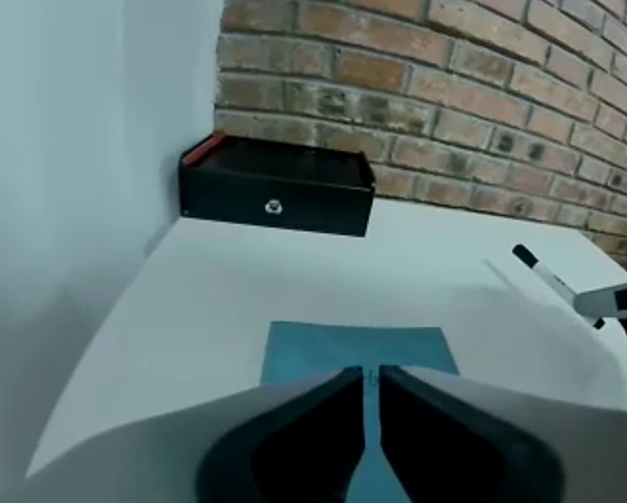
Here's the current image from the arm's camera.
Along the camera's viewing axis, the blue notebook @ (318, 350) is 0.219 m out.
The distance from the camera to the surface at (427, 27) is 0.339 m.
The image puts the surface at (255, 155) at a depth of 0.390 m.
